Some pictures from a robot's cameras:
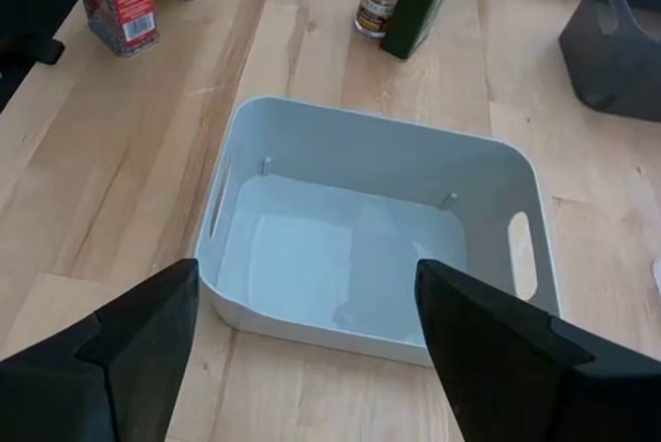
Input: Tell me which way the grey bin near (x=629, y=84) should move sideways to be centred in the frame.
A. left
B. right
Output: A
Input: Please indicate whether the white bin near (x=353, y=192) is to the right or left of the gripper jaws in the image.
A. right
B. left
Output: A
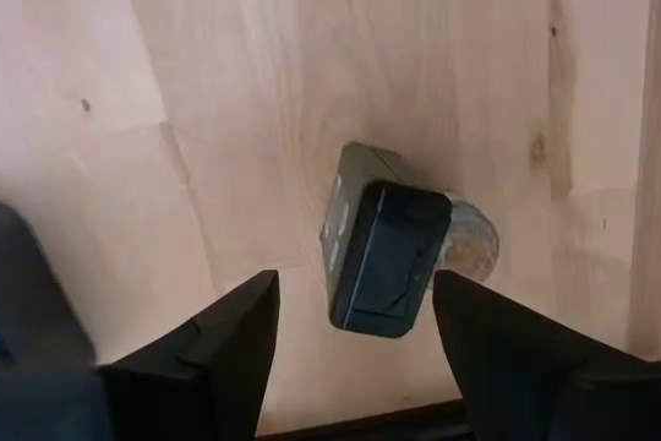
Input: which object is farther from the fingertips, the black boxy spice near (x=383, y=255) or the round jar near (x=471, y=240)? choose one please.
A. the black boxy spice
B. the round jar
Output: B
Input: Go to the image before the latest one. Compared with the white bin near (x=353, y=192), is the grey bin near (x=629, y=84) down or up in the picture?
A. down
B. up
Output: B
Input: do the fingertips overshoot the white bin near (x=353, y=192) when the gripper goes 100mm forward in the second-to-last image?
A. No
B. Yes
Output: A
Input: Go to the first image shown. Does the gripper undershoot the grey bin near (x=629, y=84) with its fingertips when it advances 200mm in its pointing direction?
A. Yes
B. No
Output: A
